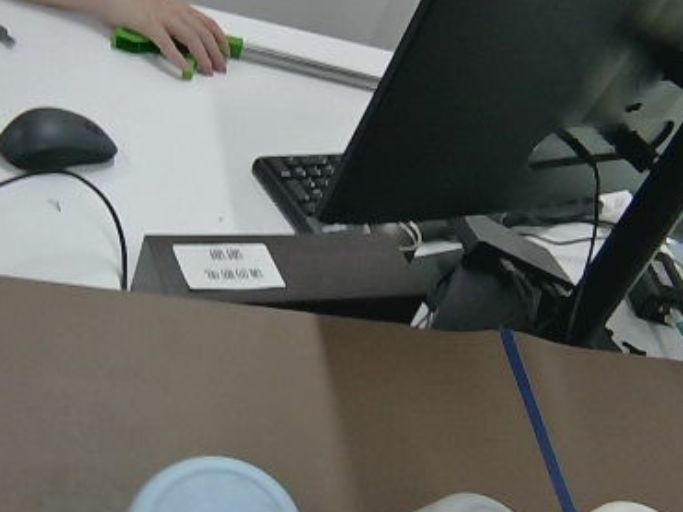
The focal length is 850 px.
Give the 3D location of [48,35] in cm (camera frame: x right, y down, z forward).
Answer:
(-33.3, -25.0, 95.5)

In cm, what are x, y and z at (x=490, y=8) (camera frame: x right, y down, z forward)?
(9.2, -15.4, 53.2)

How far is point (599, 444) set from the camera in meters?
0.591

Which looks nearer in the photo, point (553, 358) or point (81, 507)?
point (81, 507)

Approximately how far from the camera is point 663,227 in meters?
0.699

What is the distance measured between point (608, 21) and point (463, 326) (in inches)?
11.00

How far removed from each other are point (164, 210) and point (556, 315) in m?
0.377

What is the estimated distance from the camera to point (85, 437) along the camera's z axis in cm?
45.5

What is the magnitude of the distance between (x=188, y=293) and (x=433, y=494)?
0.751 ft

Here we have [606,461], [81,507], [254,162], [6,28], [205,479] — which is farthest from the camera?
[6,28]

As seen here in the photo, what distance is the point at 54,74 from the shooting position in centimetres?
90.1

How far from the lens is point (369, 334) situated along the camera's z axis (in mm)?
596

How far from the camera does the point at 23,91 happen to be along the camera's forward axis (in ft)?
2.812

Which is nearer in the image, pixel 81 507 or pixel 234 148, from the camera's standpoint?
pixel 81 507

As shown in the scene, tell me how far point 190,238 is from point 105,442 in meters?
0.237

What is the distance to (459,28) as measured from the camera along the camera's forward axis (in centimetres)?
53.1

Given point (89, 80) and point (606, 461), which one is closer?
point (606, 461)

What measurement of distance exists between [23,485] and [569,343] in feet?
1.654

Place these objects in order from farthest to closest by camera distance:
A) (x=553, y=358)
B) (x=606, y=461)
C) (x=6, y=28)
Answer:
(x=6, y=28), (x=553, y=358), (x=606, y=461)

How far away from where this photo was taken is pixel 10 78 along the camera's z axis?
0.866 m

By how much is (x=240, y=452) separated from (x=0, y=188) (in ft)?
1.277

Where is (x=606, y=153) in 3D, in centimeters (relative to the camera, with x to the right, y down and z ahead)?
(23.3, -9.0, 75.7)

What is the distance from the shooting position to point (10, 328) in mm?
493
